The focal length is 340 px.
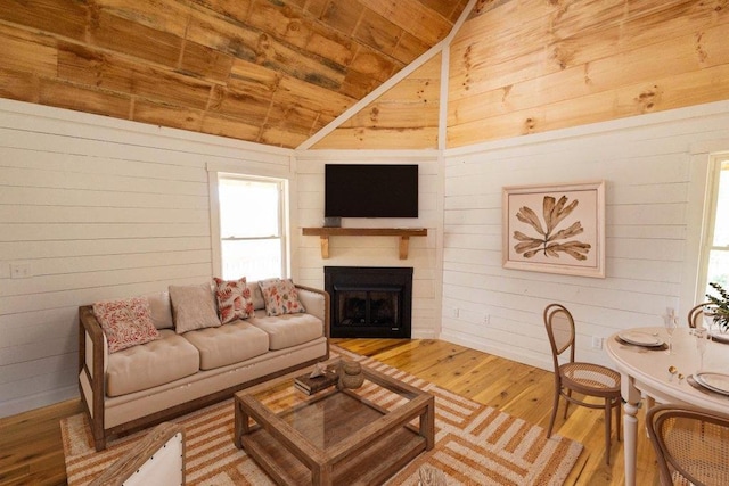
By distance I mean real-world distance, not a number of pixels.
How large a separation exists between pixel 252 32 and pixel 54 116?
176cm

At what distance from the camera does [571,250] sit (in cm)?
329

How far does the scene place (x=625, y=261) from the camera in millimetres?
3008

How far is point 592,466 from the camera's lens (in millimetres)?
2135

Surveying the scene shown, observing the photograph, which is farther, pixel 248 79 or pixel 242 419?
pixel 248 79

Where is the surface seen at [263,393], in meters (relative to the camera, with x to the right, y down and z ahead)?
(-0.68, 1.02, 2.32)

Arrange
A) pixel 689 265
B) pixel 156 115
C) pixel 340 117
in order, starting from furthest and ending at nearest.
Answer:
1. pixel 340 117
2. pixel 156 115
3. pixel 689 265

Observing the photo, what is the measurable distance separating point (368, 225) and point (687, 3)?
11.2 ft

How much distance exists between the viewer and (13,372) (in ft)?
8.87

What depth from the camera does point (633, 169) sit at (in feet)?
9.62

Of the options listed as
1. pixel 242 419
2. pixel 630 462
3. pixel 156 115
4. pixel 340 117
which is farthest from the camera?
pixel 340 117

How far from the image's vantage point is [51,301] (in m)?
2.84

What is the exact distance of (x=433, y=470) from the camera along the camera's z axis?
1021mm

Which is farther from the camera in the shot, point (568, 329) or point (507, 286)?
point (507, 286)

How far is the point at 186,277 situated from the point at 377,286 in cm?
222

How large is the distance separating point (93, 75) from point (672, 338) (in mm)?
4546

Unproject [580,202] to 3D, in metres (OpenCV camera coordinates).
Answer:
(2.02, -0.38, 3.20)

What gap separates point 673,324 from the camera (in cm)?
204

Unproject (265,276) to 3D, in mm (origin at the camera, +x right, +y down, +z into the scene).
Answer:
(-1280, 429, 4445)

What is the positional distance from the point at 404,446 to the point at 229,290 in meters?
2.18

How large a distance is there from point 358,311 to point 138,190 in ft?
9.18

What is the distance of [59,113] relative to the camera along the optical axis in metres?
2.82

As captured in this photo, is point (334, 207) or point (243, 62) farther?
point (334, 207)
